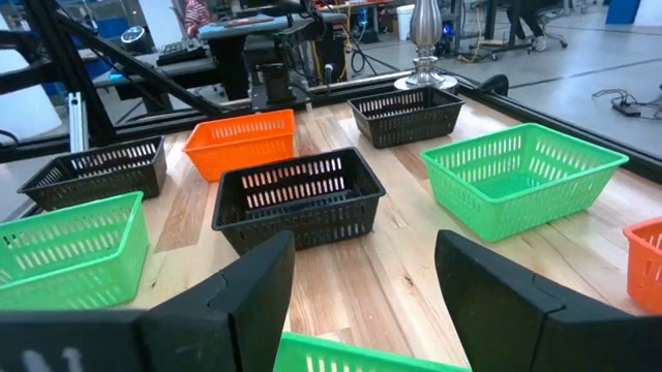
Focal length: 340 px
The point at column 254, row 302 has a depth from the camera of 0.068 metres.
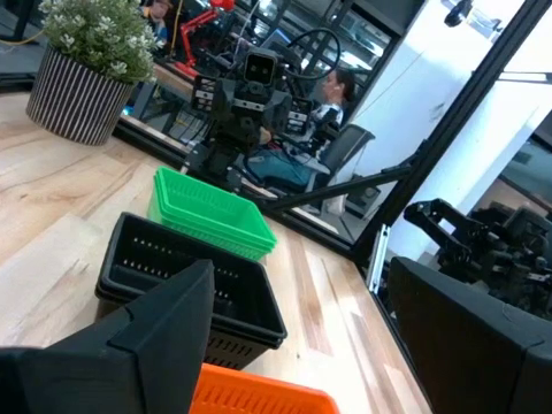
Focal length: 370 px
The point at column 286, row 101 has a depth from the camera of 0.566 metres.
